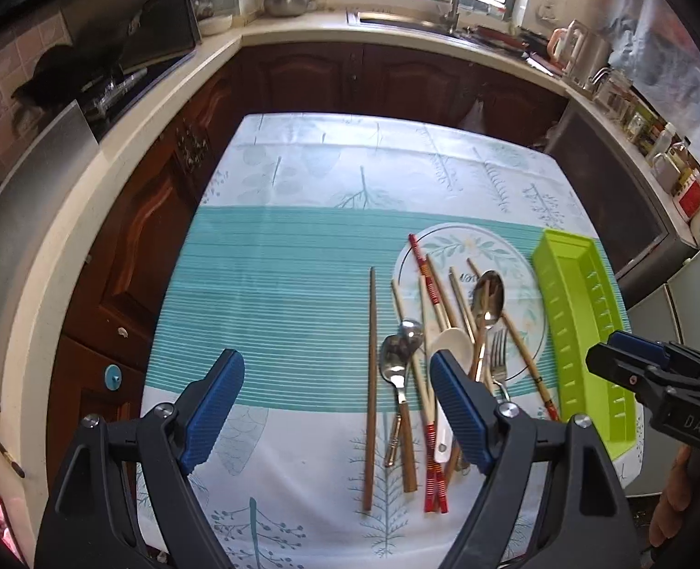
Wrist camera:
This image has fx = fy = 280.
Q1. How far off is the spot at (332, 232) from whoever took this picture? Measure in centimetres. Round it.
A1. 32

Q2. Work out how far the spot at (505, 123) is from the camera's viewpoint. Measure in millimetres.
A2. 786

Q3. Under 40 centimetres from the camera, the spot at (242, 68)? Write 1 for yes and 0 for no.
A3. 0

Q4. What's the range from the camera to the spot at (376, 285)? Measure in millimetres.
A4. 297

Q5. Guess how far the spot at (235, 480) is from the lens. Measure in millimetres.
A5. 192

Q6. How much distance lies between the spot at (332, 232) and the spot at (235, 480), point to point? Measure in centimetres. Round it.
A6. 28

